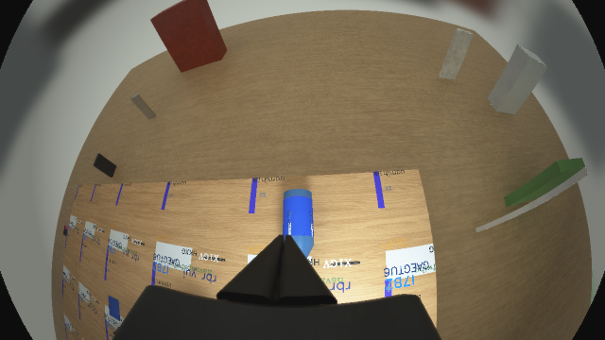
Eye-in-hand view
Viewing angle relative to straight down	28°
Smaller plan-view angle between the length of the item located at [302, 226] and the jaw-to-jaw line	89°
